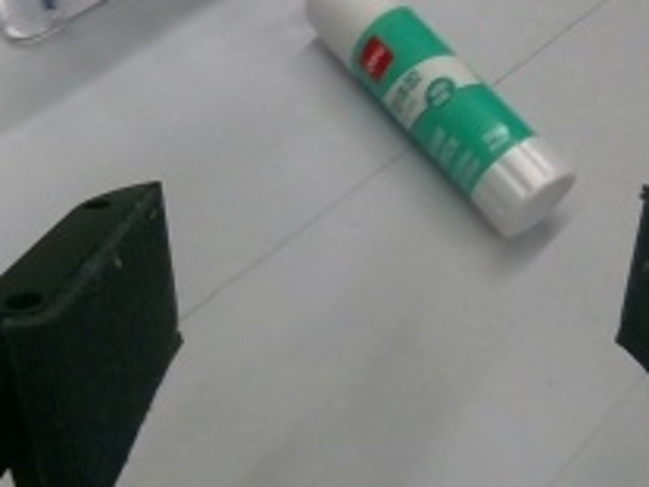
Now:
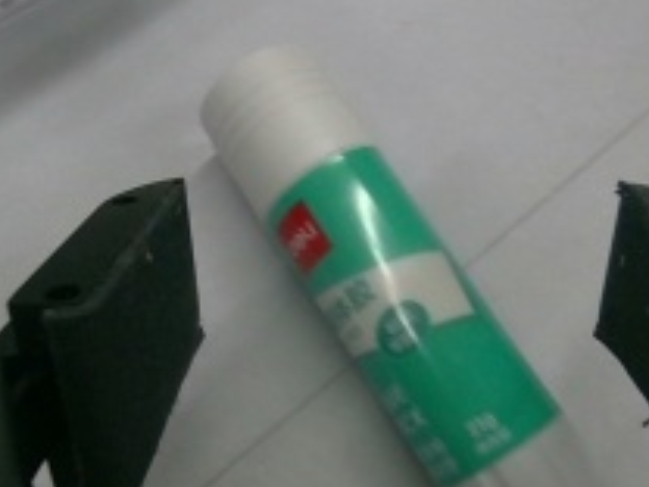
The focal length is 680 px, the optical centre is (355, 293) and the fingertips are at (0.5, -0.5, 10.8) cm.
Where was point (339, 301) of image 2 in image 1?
[400, 88]
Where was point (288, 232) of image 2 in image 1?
[365, 58]
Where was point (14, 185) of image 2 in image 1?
[186, 63]
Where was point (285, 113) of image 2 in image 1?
out of view
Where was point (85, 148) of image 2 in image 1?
[228, 42]
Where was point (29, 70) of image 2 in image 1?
[189, 2]
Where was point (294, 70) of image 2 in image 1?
out of view
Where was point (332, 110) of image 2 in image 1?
out of view
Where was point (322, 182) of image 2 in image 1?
[386, 23]
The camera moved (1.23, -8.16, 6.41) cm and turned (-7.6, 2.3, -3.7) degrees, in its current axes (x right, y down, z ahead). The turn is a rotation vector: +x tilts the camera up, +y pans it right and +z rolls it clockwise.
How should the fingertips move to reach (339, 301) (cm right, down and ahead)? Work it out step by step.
In image 1: (400, 88)
Lens distortion: small
Corrected for the turn = (400, 88) rotated by (7.6, -2.3, 3.7) degrees = (391, -12)
Shift in y = -12 - 301 = -313 px
Pixels from centre = -12 - 293 = -305 px
Depth = (focal length * move down - pixels from centre * move ahead) / shift = (680 * (-8.16) - (-305) * 6.41) / (-313) = (-5548.8 - (-1955.05)) / (-313) = -3593.75 / (-313) = 11.5 cm
Right of the camera = (x - centre x) * depth / focal length = (339 - 355) * 11.5 / 680 = -0.3 cm
Down from the camera = (y - centre y) * depth / focal length = (301 - 293) * 11.5 / 680 = 0.1 cm
Offset = (right, down, depth) - fingertips = (-0.3, 0.1, 11.5) - (0.5, -0.5, 10.8) = (-0.8, 0.6, 0.7) cm
Between the fingers? maybe
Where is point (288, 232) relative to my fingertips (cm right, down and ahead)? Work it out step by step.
In image 1: (365, 58)
Lens distortion: small
Corrected for the turn = (365, 58) rotated by (7.6, -2.3, 3.7) degrees = (357, -48)
Shift in y = -48 - 232 = -280 px
Pixels from centre = -48 - 293 = -341 px
Depth = (focal length * move down - pixels from centre * move ahead) / shift = (680 * (-8.16) - (-341) * 6.41) / (-280) = (-5548.8 - (-2185.81)) / (-280) = -3362.99 / (-280) = 12.0 cm
Right of the camera = (x - centre x) * depth / focal length = (288 - 355) * 12.0 / 680 = -1.2 cm
Down from the camera = (y - centre y) * depth / focal length = (232 - 293) * 12.0 / 680 = -1.1 cm
Offset = (right, down, depth) - fingertips = (-1.2, -1.1, 12.0) - (0.5, -0.5, 10.8) = (-1.7, -0.6, 1.2) cm
Between the fingers? maybe
